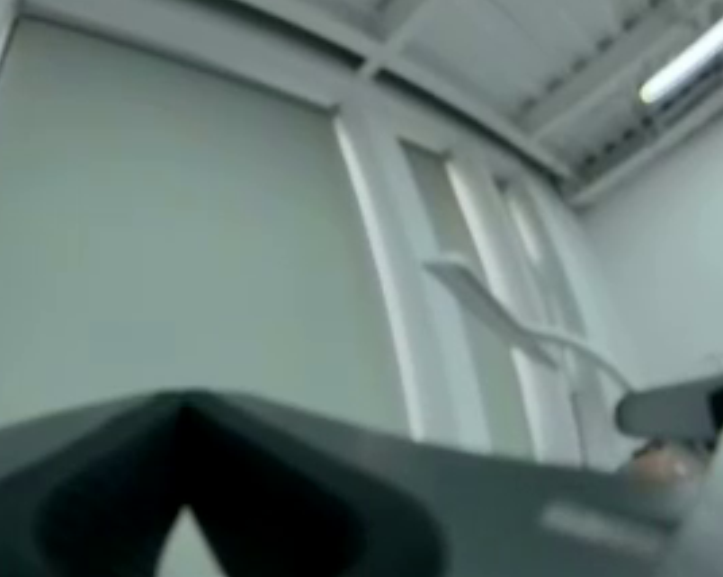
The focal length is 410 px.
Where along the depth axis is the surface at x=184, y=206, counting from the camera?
approximately 3.6 ft
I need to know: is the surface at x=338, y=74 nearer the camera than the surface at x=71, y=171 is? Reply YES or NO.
NO
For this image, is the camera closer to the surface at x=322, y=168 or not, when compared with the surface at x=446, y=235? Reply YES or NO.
YES
